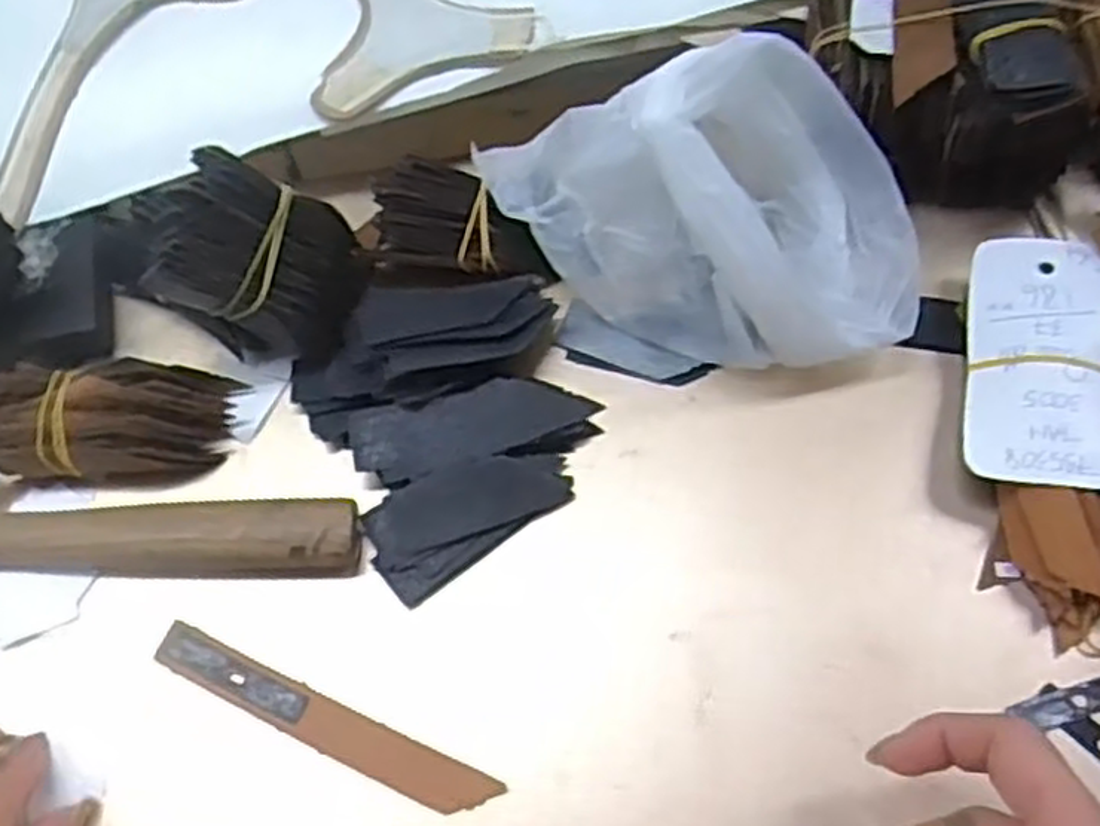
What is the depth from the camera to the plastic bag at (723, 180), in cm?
37.4
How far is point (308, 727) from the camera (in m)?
0.339
